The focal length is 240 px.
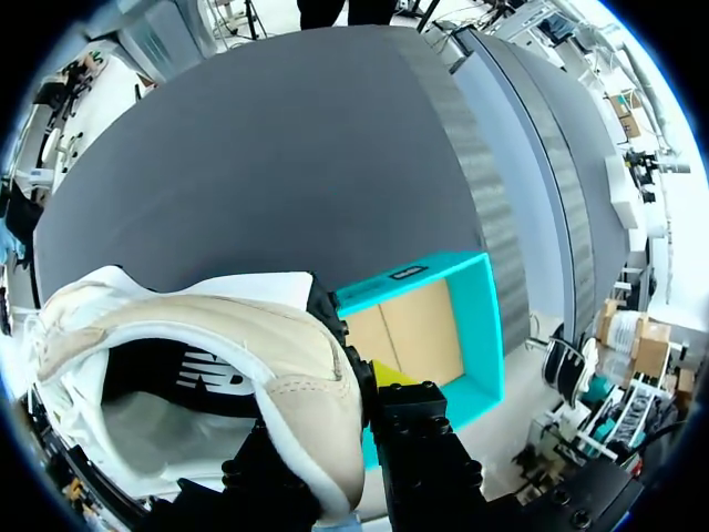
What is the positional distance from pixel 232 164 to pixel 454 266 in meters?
0.41

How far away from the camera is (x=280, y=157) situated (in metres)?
0.38

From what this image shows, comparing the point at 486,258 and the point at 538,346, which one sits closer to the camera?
the point at 486,258

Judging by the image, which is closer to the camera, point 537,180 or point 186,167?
point 186,167

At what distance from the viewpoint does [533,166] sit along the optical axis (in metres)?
0.57

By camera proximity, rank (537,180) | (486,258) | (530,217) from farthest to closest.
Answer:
(530,217) > (537,180) > (486,258)

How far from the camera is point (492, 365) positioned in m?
0.35

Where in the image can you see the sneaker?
(222, 344)

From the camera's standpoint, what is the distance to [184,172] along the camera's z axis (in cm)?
34.5

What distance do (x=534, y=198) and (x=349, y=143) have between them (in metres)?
0.69

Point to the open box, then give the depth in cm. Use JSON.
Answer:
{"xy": [437, 331], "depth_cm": 44.5}

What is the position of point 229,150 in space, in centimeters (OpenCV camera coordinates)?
(-23.4, -23.1, 35.9)

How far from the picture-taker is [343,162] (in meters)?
0.40

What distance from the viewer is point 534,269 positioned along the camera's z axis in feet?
2.38

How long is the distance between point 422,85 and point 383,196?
1.057ft

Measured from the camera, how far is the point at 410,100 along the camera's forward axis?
15.99 inches

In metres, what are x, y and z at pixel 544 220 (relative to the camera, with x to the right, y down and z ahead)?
(0.684, -0.184, 0.613)

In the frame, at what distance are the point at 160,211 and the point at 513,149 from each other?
3.427ft

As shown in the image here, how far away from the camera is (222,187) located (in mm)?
363
